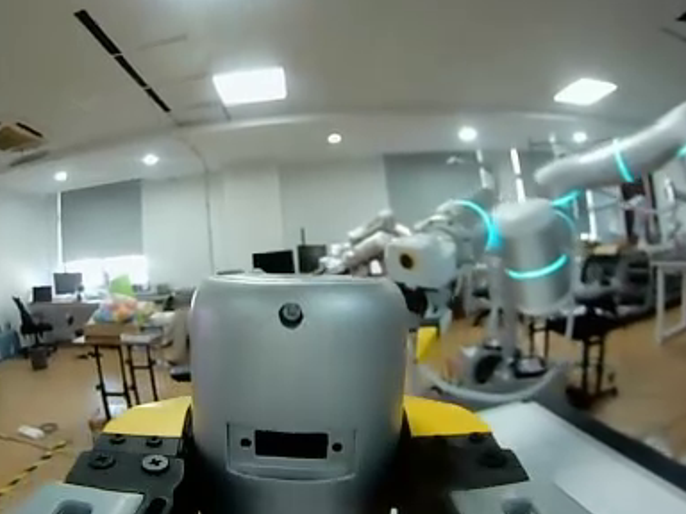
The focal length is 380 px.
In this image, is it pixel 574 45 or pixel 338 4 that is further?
pixel 574 45

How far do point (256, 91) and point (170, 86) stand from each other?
30.86 inches

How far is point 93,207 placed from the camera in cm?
437.3

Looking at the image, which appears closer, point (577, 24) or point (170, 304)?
point (577, 24)

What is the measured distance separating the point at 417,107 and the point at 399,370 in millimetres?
4282

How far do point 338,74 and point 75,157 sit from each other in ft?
10.231

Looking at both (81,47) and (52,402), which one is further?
(52,402)

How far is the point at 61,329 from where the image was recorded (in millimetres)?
4066

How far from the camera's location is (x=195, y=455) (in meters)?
0.079

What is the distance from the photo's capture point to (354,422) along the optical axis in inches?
2.89

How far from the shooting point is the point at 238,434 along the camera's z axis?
0.240 ft

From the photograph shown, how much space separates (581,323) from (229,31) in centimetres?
313.4

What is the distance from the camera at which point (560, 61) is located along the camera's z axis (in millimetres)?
2842

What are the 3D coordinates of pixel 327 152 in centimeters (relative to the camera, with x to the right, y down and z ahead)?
(-18.8, -137.7, 486.6)

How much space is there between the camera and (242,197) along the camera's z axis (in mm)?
4658

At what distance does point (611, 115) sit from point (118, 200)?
6.957 meters

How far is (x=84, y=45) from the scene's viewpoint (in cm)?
180.3

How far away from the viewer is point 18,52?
1.539 meters

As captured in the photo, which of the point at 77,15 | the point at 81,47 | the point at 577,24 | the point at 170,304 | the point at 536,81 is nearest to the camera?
the point at 77,15

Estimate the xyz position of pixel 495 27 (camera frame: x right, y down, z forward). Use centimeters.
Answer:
(122.5, -172.6, 235.1)

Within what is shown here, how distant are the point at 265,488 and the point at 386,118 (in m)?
4.322

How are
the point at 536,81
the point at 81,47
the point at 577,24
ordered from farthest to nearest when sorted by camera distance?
the point at 536,81 > the point at 577,24 > the point at 81,47

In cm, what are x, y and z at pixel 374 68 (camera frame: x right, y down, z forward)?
(30.2, -162.5, 299.3)
